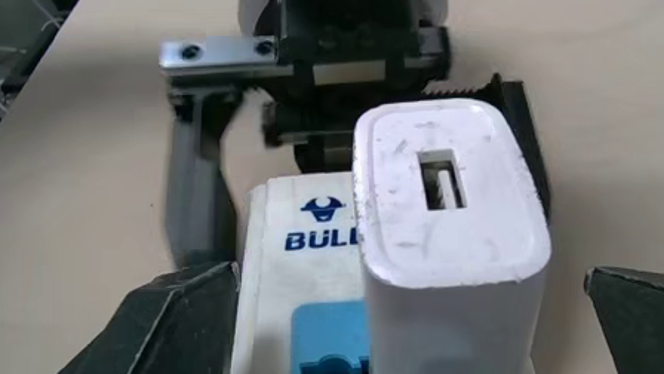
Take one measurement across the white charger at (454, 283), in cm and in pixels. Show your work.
Real span ~ 2.3 cm
Endpoints: (365, 292), (545, 274)
Span in pixels = sqrt((545 - 365)**2 + (292 - 274)**2) = 181 px
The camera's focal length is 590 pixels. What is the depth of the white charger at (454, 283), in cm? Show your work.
Distance = focal length * real span / span in pixels = 590 * 2.3 / 181 = 7.5 cm
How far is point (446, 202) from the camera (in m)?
0.083
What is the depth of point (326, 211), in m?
0.141
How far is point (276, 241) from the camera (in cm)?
13.5
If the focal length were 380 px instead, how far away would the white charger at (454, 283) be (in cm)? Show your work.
Distance = focal length * real span / span in pixels = 380 * 2.3 / 181 = 4.8 cm
